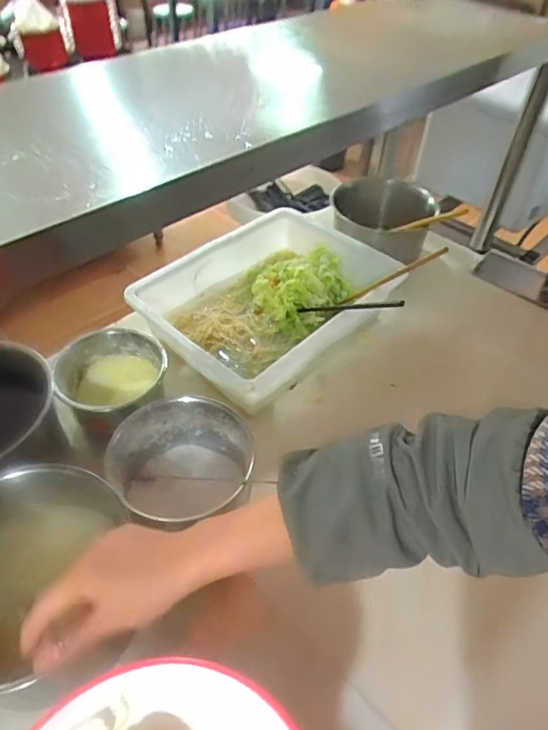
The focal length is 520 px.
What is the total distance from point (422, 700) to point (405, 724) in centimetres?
2.7

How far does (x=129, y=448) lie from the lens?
611 mm

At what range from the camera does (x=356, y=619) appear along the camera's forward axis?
0.532m

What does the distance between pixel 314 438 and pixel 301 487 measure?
35.6 centimetres

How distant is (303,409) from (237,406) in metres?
0.097

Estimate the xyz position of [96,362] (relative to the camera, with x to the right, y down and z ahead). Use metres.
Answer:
(-0.246, -0.003, 0.717)

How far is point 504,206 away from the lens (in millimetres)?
1110

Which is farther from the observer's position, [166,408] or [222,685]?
[166,408]

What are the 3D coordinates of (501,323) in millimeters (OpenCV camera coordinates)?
(380, -70, 865)

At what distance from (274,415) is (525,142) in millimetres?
705

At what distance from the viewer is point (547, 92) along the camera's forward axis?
2.796 feet

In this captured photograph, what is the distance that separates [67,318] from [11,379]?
1.350 metres

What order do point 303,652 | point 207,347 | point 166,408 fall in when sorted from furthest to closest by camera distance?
point 207,347
point 166,408
point 303,652

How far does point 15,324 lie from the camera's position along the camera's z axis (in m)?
1.959

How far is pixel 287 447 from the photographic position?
0.697 metres

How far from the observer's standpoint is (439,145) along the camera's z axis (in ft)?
3.317

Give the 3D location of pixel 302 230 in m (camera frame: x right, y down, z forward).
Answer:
(0.051, -0.245, 0.941)

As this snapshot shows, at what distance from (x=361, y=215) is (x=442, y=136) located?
211mm

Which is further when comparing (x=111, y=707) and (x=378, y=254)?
(x=378, y=254)

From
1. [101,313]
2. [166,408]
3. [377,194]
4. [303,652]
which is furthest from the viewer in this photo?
[101,313]

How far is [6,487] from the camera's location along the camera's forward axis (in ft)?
1.694

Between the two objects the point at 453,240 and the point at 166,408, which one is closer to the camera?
the point at 166,408

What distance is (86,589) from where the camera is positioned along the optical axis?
1.273 feet
